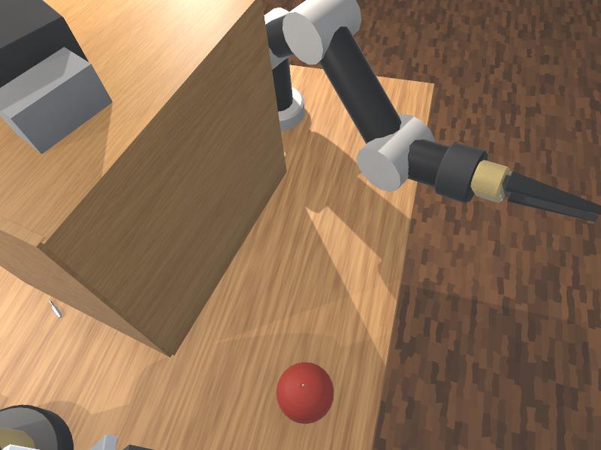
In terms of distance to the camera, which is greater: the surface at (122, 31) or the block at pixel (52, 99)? the surface at (122, 31)
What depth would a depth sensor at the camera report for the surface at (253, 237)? roughly 28 in
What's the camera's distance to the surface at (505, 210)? roughly 55 in
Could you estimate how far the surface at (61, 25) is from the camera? roughly 15 in
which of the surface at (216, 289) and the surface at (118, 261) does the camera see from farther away the surface at (216, 289)
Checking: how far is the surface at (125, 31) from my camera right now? roughly 19 in
